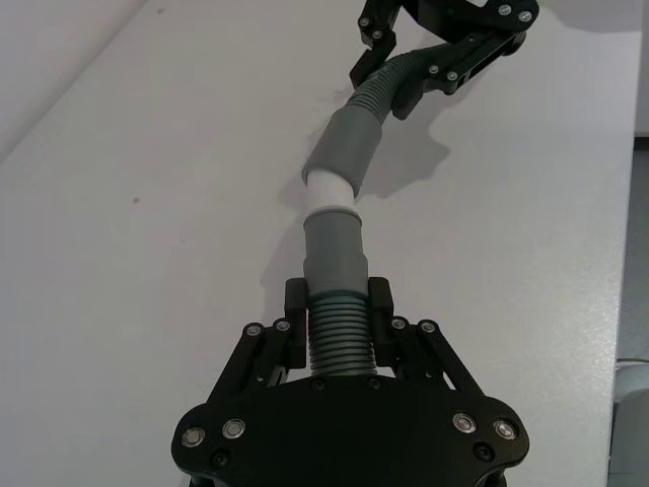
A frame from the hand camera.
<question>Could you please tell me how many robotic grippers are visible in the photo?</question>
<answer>Two grippers.</answer>
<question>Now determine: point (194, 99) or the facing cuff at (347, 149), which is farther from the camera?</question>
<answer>point (194, 99)</answer>
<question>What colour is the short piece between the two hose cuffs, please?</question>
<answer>The short piece between the cuffs is white.</answer>
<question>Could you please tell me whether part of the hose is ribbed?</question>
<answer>Yes, part of the hose has a ribbed surface.</answer>
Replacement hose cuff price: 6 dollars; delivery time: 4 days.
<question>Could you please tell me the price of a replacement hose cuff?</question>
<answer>A replacement hose cuff costs 6 dollars.</answer>
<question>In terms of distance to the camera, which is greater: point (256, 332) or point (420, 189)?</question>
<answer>point (420, 189)</answer>
